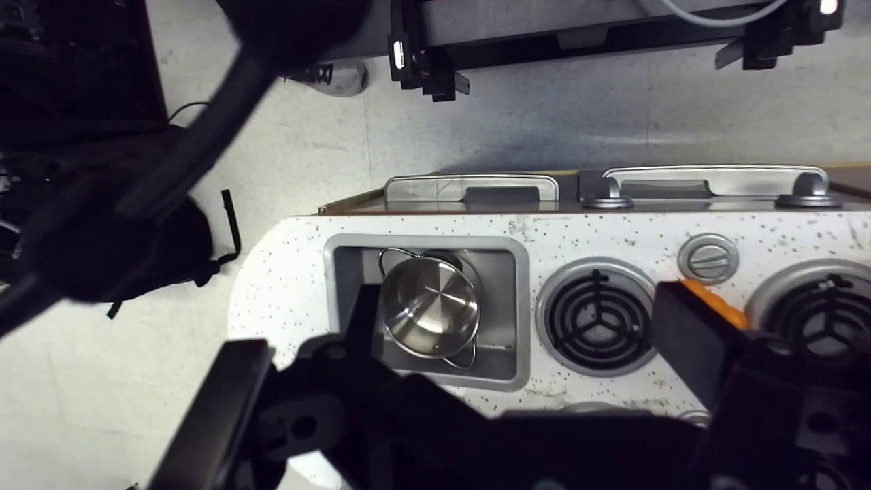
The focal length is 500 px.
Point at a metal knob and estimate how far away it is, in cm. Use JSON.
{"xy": [808, 196], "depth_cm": 49.8}
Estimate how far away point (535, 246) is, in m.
0.559
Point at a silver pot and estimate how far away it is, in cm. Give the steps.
Position in the image: (427, 300)
Edges: (422, 357), (432, 252)
Apparent span = √((432 − 422)² + (357 − 252)²) = 105 px
Real span ≈ 13.5 cm
Depth = focal length × real span ÷ apparent span = 500 × 13.5 ÷ 105 = 64.3 cm
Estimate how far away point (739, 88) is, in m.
0.969
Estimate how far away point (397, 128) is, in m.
1.172
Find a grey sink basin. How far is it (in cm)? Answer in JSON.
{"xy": [497, 257], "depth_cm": 61.2}
